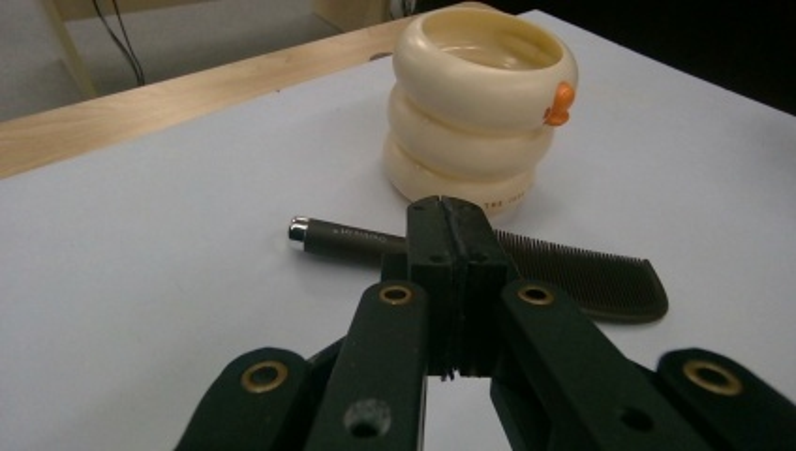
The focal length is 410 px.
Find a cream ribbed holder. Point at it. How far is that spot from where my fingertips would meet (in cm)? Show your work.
Where the fingertips would meet: at (434, 233), depth ~ 11.2 cm
Cream ribbed holder: at (481, 96), depth ~ 19.6 cm
Forward = object depth - fingertip depth = 19.6 - 11.2 = 8.4 cm
Right of the fingertips ~ 3.0 cm
Down from the fingertips ~ -6.4 cm
Distance = sqrt(forward**2 + right**2 + down**2) = sqrt(8.4**2 + 3.0**2 + (-6.4)**2) = 11.0 cm
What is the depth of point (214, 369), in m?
0.184
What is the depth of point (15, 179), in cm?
24.5
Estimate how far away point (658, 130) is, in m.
0.370
